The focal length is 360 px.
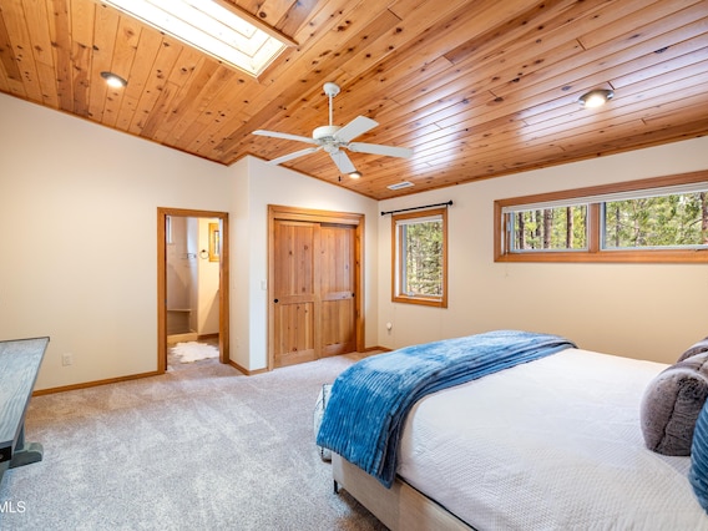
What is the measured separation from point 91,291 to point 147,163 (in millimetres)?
1561

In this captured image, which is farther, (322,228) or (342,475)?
(322,228)

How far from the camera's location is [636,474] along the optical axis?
1.21 metres

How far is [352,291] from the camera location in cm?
545

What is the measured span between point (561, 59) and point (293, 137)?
1.66 meters

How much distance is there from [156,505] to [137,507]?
97 mm

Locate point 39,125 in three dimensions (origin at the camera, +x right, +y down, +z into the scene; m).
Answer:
(-3.18, -1.42, 3.49)

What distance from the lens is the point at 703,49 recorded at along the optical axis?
2.02m

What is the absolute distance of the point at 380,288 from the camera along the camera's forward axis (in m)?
5.64

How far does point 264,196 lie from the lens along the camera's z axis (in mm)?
4396

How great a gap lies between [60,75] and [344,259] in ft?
12.1

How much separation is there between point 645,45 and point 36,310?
17.3ft

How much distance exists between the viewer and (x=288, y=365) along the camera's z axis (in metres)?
4.69

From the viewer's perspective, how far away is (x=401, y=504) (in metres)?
1.66

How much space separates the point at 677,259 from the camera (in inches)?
122

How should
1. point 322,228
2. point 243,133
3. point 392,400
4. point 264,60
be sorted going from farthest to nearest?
1. point 322,228
2. point 243,133
3. point 264,60
4. point 392,400

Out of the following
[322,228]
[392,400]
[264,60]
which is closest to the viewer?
[392,400]

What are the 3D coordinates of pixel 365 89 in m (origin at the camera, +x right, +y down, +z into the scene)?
(0.08, -1.28, 2.62)

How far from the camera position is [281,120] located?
318 centimetres

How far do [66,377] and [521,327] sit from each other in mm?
4891

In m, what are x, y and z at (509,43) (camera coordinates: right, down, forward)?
(0.87, -1.25, 2.08)

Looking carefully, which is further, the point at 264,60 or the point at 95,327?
the point at 95,327

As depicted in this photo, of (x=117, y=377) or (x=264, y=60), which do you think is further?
(x=117, y=377)
